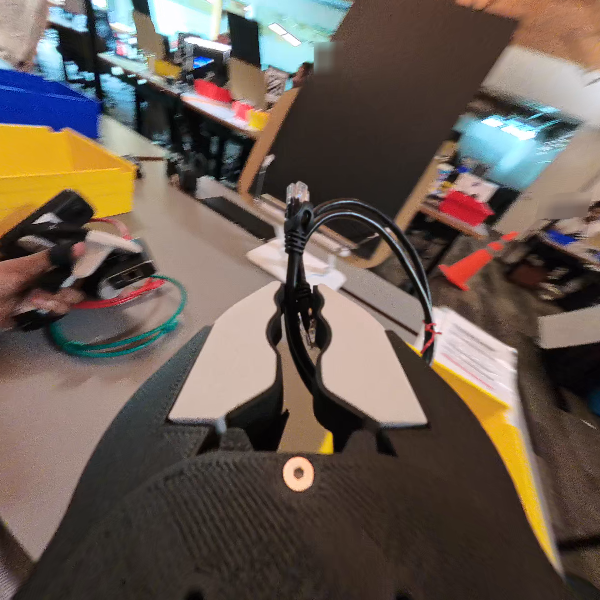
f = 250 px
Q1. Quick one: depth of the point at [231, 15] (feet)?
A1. 5 feet

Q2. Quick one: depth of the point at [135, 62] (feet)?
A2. 8 feet

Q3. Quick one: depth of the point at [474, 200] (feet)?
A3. 6 feet

